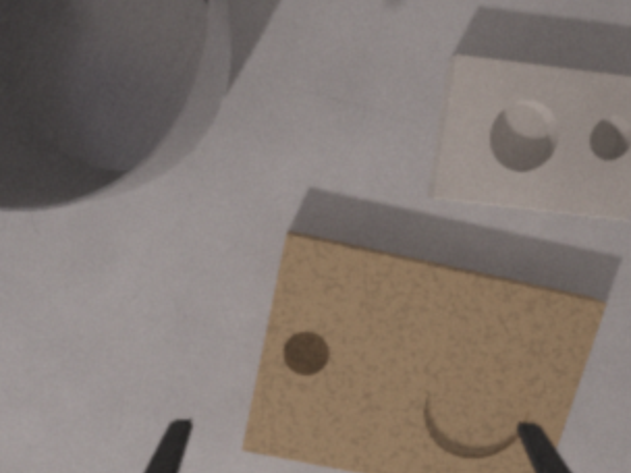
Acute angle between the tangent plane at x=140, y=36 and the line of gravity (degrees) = 90
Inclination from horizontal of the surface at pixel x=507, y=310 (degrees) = 0
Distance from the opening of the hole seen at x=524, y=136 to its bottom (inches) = 0.4
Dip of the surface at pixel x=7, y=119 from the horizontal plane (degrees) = 72
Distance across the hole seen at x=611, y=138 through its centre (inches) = 0.7
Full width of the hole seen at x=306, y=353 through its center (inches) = 0.9
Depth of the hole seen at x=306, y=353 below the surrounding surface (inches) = 0.5
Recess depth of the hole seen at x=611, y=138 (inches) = 0.4
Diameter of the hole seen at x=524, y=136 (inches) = 1.2
